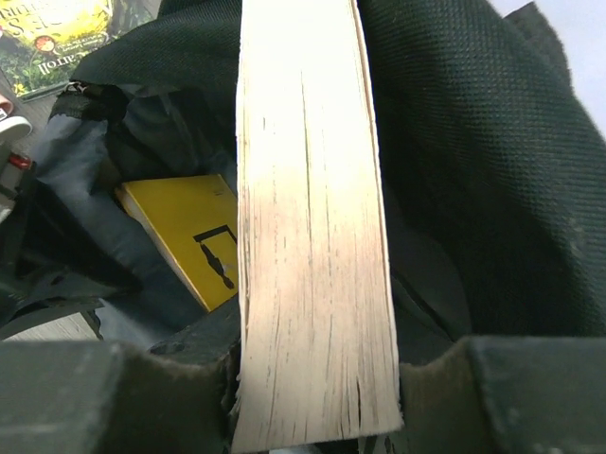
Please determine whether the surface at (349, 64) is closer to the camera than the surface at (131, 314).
Yes
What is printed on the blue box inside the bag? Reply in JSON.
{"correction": "The boxy item inside the bag is yellow, not blue", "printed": "a black outline and a dark figure"}
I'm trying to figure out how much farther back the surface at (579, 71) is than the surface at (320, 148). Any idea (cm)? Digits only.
33.2
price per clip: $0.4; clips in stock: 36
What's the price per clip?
$0.4
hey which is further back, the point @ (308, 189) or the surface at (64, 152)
surface at (64, 152)
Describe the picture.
A gripper holds a thick book with its page edges facing the camera, above an open dark bag with a yellow item inside.
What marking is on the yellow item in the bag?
A black outline and a dark figure
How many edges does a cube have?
12 edges
